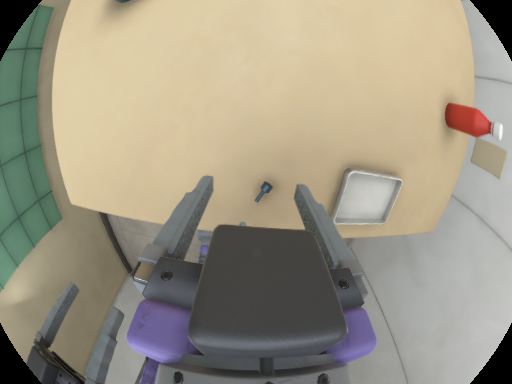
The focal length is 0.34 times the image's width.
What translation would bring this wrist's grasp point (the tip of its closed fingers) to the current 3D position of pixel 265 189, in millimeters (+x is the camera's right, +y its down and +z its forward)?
(14, 1, 56)

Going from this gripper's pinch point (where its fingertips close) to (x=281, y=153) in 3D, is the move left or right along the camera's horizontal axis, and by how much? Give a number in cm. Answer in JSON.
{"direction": "right", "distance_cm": 3.4}

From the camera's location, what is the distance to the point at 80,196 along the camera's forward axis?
24.5cm

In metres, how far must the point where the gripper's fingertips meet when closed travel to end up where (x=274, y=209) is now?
0.10

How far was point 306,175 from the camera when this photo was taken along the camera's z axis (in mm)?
230

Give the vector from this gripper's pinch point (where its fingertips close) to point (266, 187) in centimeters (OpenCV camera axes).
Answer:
(1.5, -0.1, 5.5)

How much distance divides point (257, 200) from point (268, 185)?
0.088 feet

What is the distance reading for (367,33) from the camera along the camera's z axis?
130 mm

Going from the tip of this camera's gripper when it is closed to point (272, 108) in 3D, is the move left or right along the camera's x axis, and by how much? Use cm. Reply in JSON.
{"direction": "right", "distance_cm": 2.1}

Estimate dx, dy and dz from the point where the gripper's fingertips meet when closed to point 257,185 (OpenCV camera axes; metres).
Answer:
(0.003, -0.004, 0.069)

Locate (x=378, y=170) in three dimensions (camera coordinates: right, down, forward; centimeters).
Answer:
(19.4, -3.4, 22.5)

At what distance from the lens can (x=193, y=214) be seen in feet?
0.35

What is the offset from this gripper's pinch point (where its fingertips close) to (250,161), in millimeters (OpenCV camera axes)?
(-6, -35, 53)

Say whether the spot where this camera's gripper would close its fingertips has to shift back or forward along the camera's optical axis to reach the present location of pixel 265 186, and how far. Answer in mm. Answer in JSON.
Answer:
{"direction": "forward", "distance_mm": 55}

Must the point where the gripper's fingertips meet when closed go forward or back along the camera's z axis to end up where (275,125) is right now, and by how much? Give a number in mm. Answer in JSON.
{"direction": "forward", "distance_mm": 31}

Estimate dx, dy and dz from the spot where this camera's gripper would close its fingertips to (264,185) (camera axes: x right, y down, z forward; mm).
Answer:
(12, -4, 56)

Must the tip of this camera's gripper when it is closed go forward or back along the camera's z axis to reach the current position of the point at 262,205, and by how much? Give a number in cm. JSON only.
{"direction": "forward", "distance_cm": 8.3}

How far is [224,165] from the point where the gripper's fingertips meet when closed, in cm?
7.5
